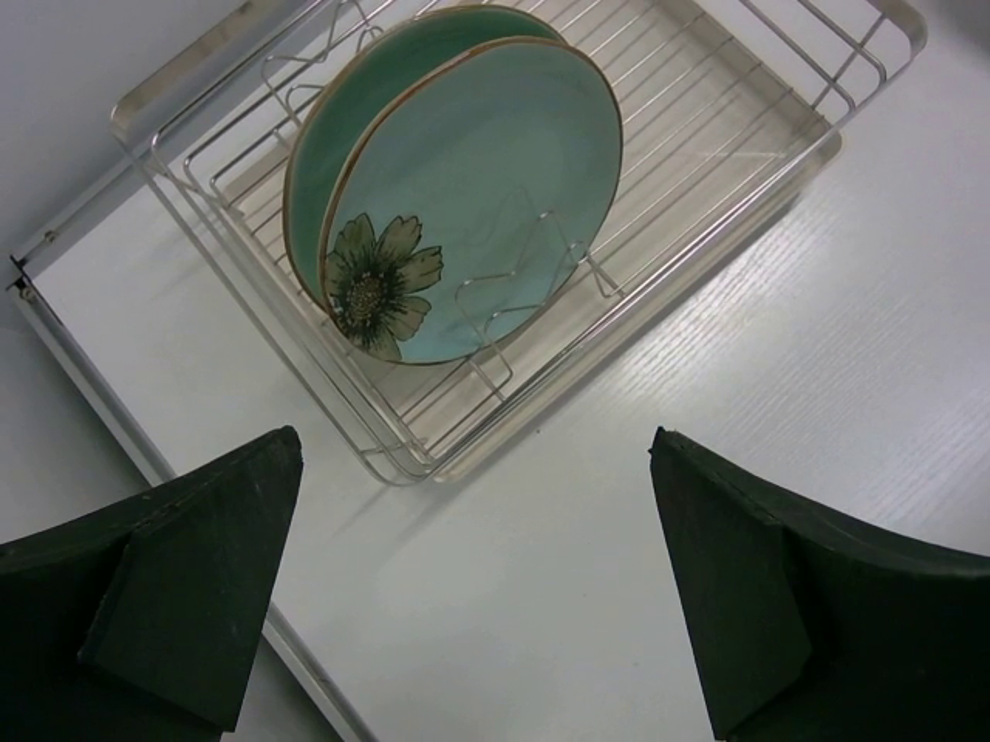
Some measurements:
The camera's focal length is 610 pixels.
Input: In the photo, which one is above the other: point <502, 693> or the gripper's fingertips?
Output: The gripper's fingertips
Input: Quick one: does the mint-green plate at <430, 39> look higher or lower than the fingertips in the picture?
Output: Higher
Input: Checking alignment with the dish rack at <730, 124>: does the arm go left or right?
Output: Right
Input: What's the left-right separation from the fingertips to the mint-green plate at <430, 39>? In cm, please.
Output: Left: 2.3 centimetres
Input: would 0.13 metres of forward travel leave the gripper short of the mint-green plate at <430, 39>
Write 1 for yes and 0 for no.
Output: 1
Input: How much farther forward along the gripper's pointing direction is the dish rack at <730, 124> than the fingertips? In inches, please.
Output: About 14.3 inches
